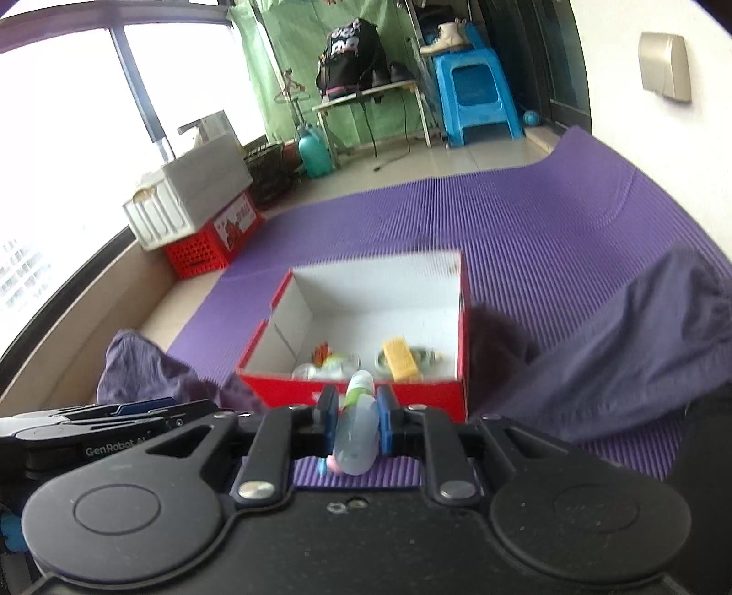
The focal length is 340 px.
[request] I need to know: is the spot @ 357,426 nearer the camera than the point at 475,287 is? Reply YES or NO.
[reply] YES
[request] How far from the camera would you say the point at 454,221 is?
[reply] 787 mm
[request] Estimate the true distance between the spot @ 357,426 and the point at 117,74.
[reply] 1583 mm
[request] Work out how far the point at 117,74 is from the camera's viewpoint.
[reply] 852 mm
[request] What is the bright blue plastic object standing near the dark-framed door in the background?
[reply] It is a plastic stool.
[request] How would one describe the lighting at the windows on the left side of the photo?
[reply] Very bright and overexposed.
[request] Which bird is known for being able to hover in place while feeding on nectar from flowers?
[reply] The hummingbird is known for hovering while it feeds on nectar.
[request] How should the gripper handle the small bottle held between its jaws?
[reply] It should hold the bottle gently but securely, so that the bottle neither slips nor is crushed.
